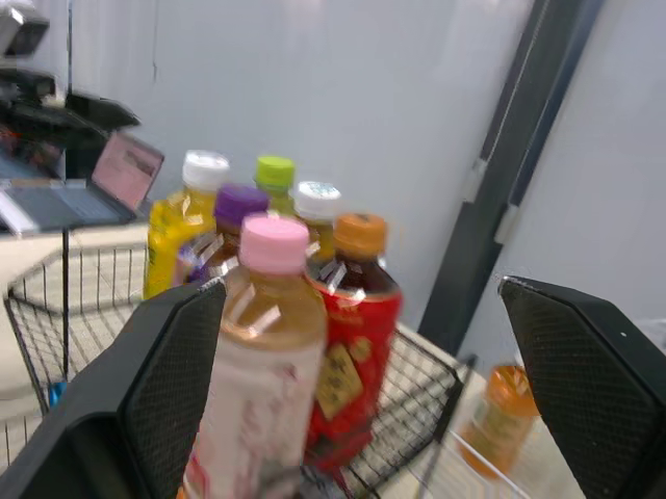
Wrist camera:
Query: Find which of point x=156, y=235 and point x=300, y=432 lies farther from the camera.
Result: Point x=156, y=235.
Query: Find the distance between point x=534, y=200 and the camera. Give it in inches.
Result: 28.2 inches.
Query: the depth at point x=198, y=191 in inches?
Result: 13.6 inches.
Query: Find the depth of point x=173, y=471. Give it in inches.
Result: 2.8 inches.
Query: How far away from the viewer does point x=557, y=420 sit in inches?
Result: 3.1 inches.
